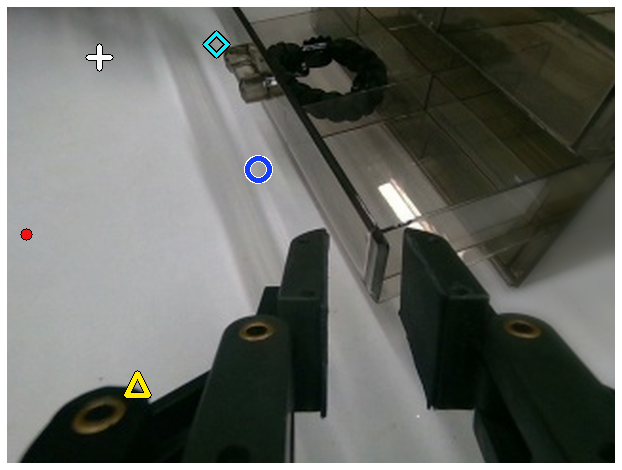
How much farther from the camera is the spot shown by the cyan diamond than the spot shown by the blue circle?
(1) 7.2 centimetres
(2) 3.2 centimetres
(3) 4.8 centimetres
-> (1)
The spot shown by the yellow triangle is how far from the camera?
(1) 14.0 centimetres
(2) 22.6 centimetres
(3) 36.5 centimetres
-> (1)
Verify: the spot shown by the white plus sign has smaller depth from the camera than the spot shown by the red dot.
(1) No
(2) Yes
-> (1)
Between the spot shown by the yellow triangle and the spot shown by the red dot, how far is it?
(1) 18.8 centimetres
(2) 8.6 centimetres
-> (2)
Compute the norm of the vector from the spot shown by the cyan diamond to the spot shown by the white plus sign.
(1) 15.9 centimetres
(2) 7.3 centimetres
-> (2)
